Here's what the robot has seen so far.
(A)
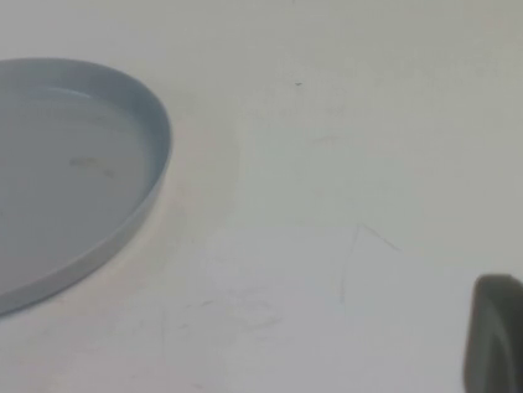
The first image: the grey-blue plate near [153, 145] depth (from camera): 385 mm
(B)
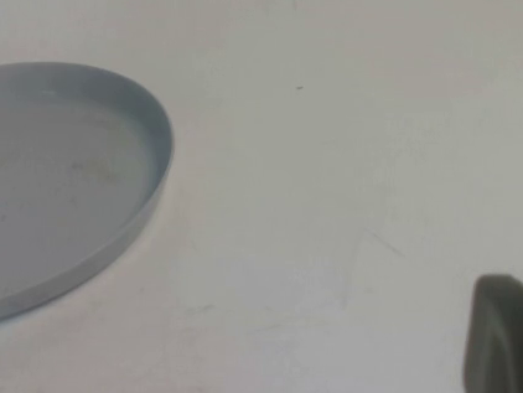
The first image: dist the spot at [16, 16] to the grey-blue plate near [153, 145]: 192 mm
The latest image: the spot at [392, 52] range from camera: 460 mm
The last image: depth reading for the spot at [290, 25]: 492 mm
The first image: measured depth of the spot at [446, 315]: 305 mm
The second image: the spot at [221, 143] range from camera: 398 mm
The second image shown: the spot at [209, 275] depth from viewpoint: 327 mm
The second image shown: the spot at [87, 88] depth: 422 mm
